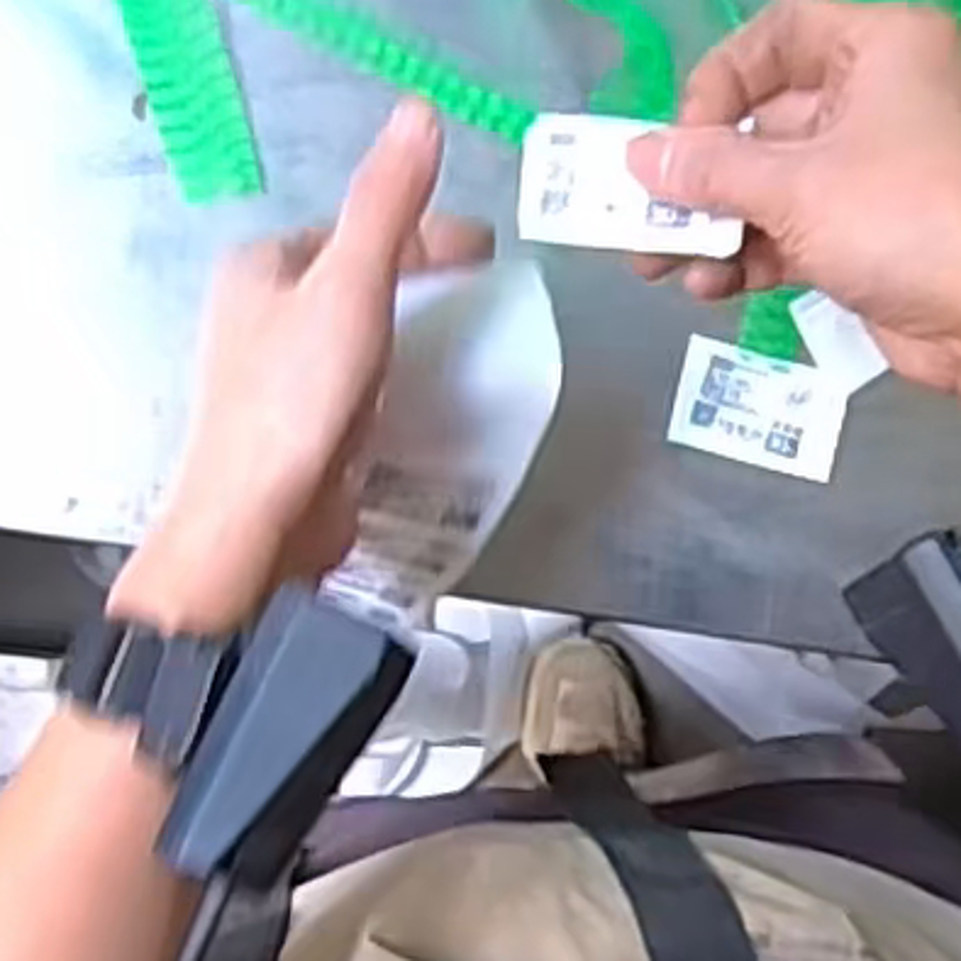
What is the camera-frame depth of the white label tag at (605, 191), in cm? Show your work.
Edges: (518, 201), (743, 226)
True span across the view ~ 6.1 cm
Apparent span = sqrt((743 - 518)**2 + (226 - 201)**2) = 226 px
Focal length ~ 1480 px
Depth = focal length * true span / apparent span = 1480 * 6.1 / 226 = 39.9 cm
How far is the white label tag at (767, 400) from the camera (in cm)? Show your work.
Edges: (676, 387), (842, 430)
True span across the view ~ 6.1 cm
Apparent span = sqrt((842 - 676)**2 + (430 - 387)**2) = 171 px
Depth = focal length * true span / apparent span = 1480 * 6.1 / 171 = 52.8 cm
